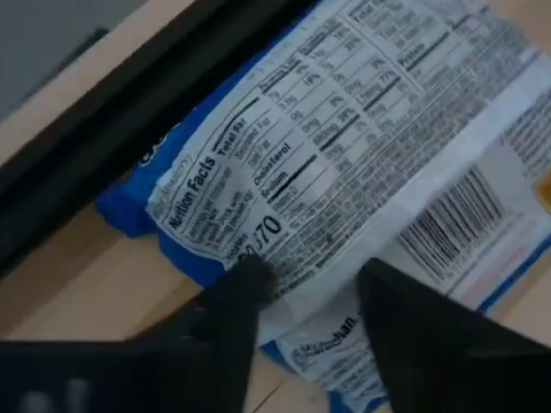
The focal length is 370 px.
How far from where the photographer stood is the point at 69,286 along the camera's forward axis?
11.5cm

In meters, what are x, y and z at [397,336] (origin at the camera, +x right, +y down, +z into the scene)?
(0.026, 0.028, 0.078)

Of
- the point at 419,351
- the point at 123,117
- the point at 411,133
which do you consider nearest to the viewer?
the point at 419,351

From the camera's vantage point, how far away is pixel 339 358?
100mm

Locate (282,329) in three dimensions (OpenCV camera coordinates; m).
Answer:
(0.002, 0.032, 0.097)

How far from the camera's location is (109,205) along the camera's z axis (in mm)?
108

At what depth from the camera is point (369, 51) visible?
91 mm

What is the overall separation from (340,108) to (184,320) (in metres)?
0.059

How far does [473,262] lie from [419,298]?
37 mm

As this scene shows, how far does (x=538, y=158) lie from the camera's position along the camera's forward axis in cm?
10.1

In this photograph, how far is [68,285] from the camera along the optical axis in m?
0.116

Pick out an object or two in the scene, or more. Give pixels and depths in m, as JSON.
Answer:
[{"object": "blue packet", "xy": [372, 161], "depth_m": 0.088}]

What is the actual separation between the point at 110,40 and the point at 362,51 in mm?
75

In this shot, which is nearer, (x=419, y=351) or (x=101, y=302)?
(x=419, y=351)

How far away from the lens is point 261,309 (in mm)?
98

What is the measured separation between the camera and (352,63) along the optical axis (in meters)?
0.091

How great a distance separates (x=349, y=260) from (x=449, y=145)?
39mm
